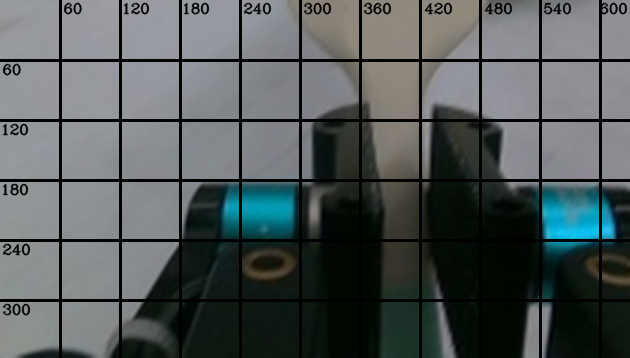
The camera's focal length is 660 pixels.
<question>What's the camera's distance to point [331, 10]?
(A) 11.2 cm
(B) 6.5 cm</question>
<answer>A</answer>
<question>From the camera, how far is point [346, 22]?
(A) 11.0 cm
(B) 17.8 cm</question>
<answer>A</answer>
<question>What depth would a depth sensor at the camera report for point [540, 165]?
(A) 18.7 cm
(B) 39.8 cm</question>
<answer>A</answer>
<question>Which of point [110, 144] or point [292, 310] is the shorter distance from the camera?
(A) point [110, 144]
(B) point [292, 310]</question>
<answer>B</answer>
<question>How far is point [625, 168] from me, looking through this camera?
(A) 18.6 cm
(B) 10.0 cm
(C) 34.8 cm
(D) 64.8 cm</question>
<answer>A</answer>
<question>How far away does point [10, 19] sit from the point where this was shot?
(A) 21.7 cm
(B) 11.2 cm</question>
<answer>A</answer>
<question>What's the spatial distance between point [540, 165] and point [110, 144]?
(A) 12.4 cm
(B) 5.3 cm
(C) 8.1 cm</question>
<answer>A</answer>
